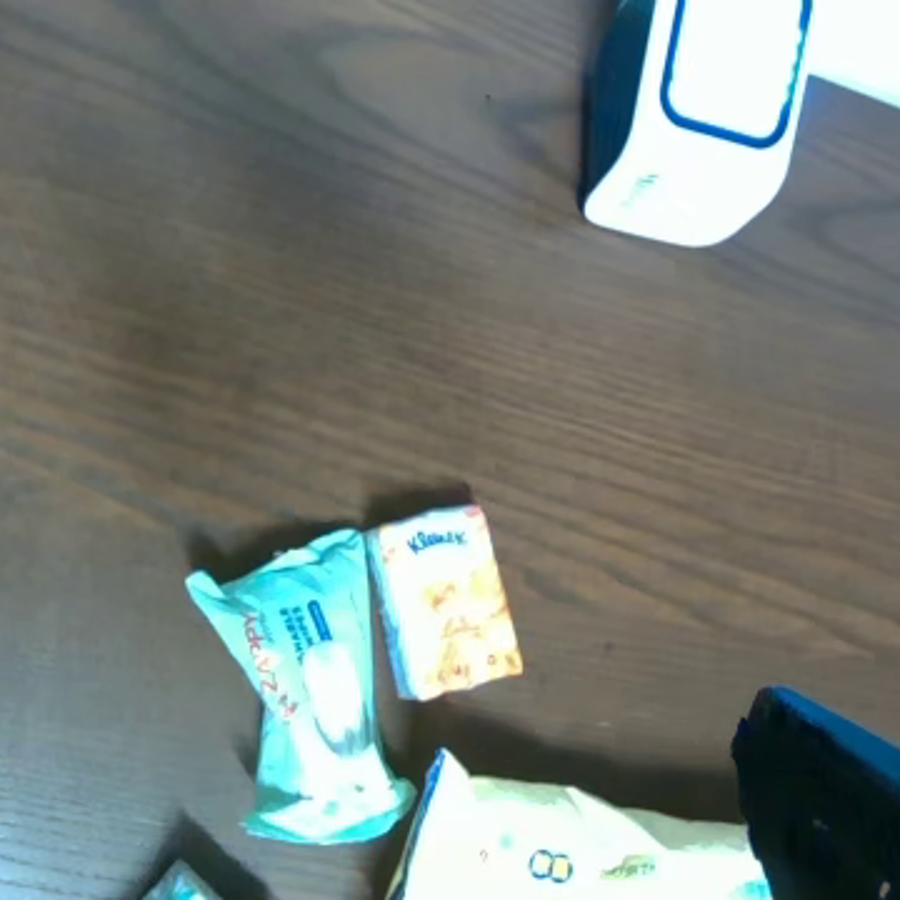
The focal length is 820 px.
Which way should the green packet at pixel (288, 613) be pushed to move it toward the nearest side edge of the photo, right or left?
left

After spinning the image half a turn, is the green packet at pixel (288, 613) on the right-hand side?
yes

